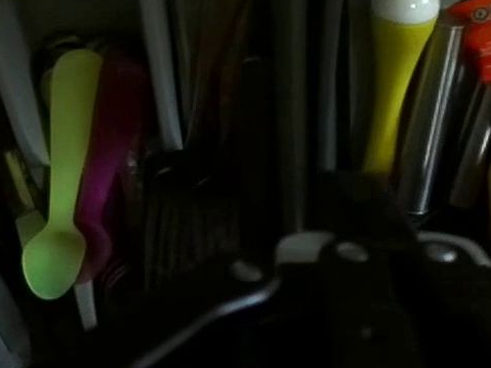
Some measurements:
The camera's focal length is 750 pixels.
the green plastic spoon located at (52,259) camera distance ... 394 mm
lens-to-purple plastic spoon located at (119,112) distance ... 334 mm
